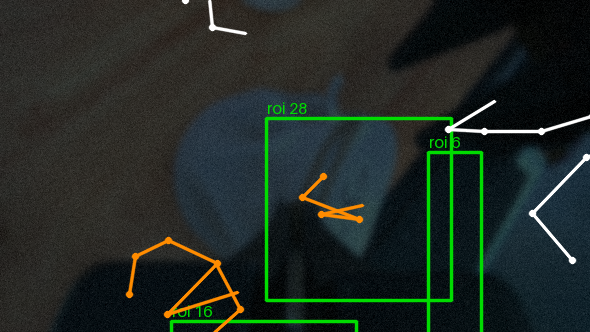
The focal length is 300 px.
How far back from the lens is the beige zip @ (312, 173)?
15.3cm or so.
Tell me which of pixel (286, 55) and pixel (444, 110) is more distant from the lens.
Pixel (444, 110).
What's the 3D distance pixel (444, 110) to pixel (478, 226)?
They're about 14.8cm apart.
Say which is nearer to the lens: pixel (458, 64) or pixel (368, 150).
Pixel (368, 150), by the look of it.
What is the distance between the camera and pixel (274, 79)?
31.0cm, roughly.
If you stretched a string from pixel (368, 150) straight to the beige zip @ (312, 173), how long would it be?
I get 6.2cm.
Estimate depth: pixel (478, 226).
The depth is 36.0cm.
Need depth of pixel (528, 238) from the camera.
It's about 38.3cm away.
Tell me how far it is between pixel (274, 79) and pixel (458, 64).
Straight line: 25.5cm.
